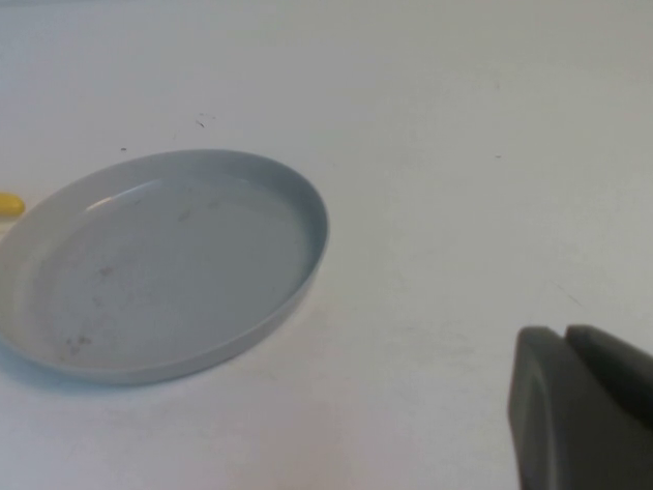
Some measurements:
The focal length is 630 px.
the spot at pixel <641, 388>/the spot at pixel <184, 170> closer to camera = The spot at pixel <641, 388>.
the spot at pixel <334, 373> depth value = 11.6 inches.
d_depth(the spot at pixel <272, 90>, the spot at pixel <228, 168>) = 4.8 inches.
